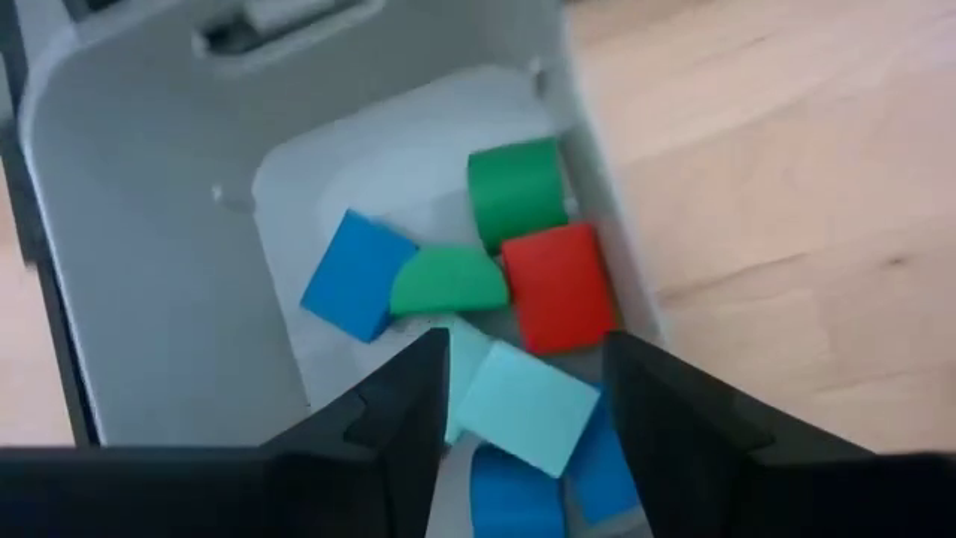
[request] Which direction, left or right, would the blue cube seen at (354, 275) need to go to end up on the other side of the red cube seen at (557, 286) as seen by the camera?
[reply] right
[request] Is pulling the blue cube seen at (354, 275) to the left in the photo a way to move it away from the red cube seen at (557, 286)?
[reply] yes
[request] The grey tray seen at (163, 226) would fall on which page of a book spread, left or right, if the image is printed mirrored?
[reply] right
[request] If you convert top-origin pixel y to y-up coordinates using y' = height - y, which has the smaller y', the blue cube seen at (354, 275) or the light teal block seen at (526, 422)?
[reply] the light teal block
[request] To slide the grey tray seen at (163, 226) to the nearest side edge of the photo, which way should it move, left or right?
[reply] left
